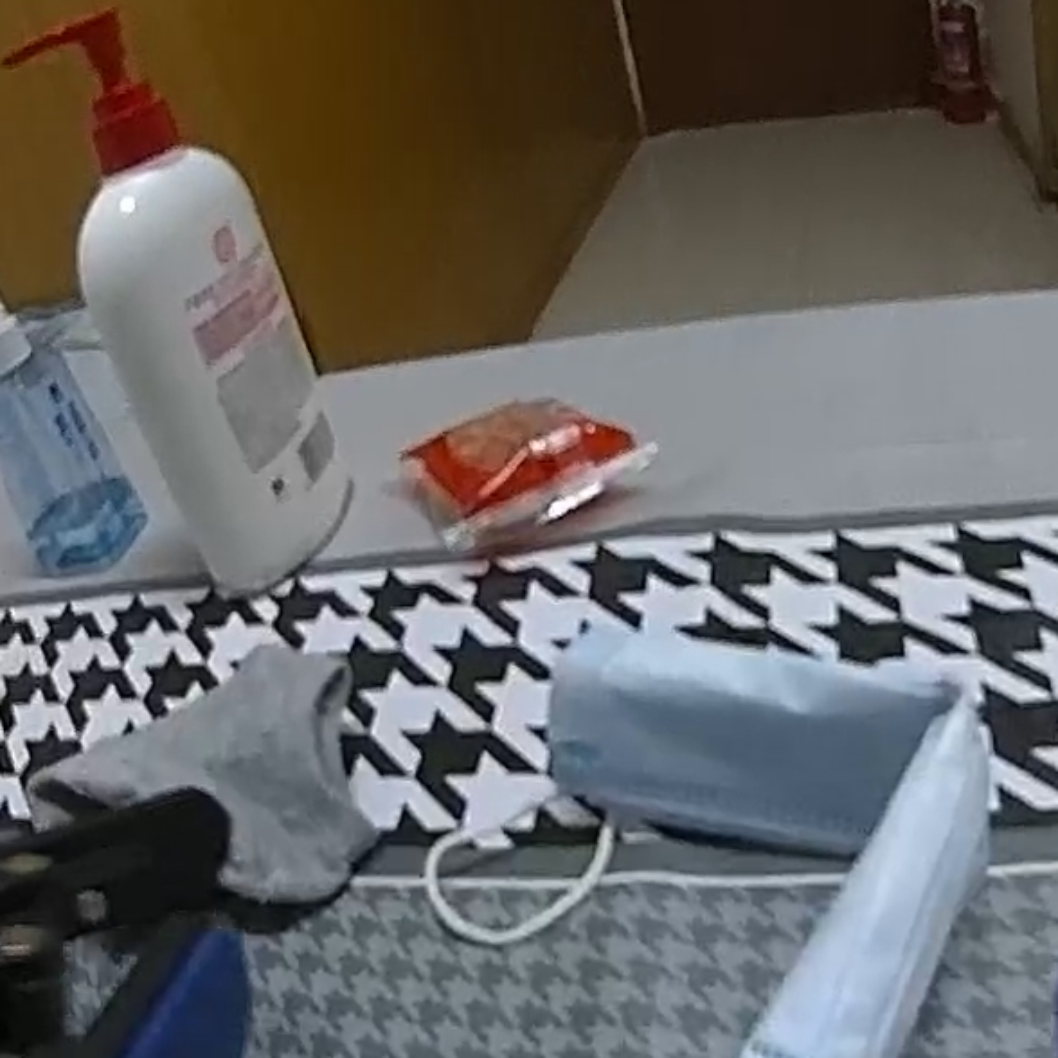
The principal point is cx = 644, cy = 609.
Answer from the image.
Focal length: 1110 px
- In mm, what is the displacement from the camera's optical center to the red snack packet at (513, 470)? Use the axes x forward, y left, z up.
= [335, 42, 48]
- Please provide the camera-relative position of the grey sock as an (x, y, z) triple in mm, using the convention x forward, y left, z up.
= [253, 96, -27]
